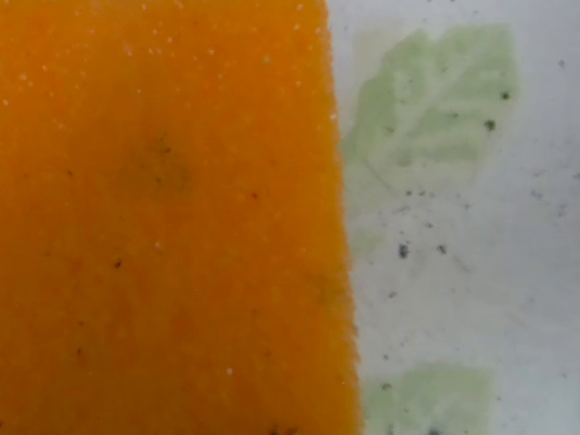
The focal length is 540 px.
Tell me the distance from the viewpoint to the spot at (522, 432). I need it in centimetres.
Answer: 12.0
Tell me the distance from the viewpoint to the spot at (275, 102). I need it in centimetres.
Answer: 9.6
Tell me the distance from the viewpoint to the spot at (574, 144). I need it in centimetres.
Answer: 13.6
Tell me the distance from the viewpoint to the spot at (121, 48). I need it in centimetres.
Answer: 9.0
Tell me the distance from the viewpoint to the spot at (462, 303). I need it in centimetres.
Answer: 12.2
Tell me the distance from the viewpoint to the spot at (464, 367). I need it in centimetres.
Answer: 11.9
